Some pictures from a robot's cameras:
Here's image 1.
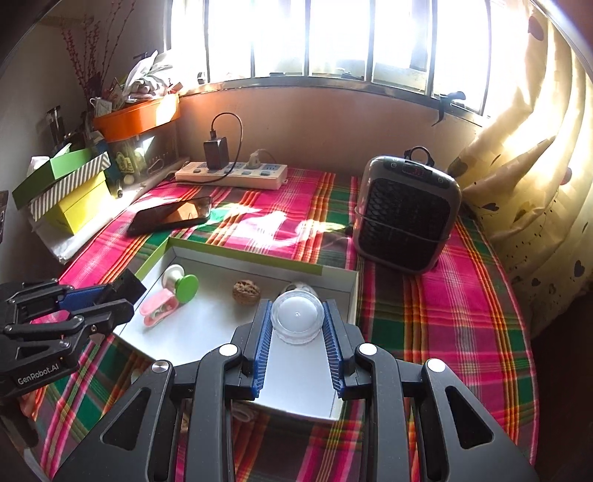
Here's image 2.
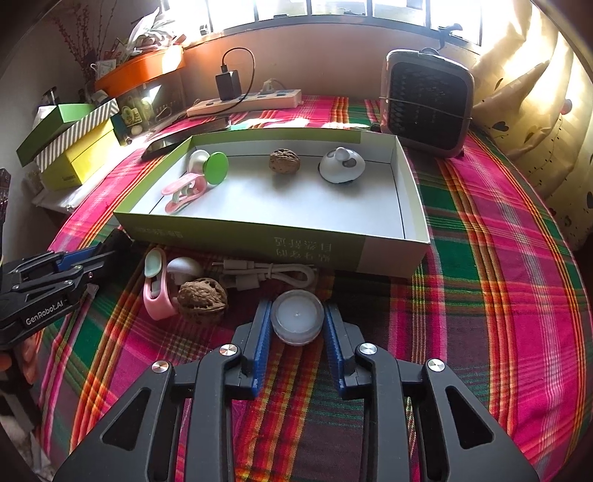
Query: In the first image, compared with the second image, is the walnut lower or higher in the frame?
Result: Lower
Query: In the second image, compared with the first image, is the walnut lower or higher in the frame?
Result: Higher
